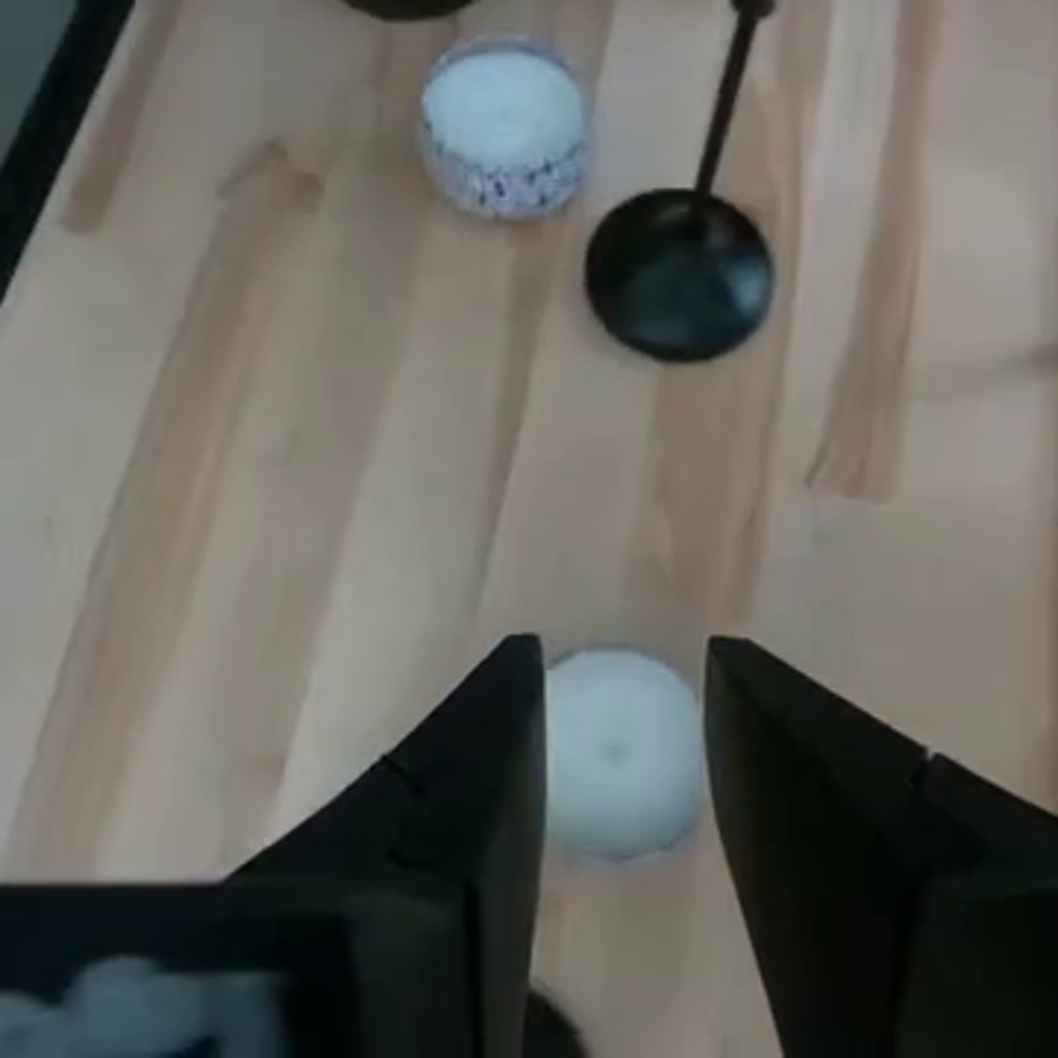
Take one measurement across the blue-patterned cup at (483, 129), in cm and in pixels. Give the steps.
Real span ~ 5.7 cm
Edge pixels: (421, 129), (589, 129)
Span in the image = 589 - 421 = 168 px
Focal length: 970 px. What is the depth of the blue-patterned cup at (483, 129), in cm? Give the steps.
Depth = focal length * real span / span in the image = 970 * 5.7 / 168 = 32.9 cm
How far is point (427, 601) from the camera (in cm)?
30.7
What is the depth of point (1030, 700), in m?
0.306
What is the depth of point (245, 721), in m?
0.292
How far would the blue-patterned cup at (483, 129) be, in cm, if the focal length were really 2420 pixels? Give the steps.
Depth = focal length * real span / span in the image = 2420 * 5.7 / 168 = 82.1 cm
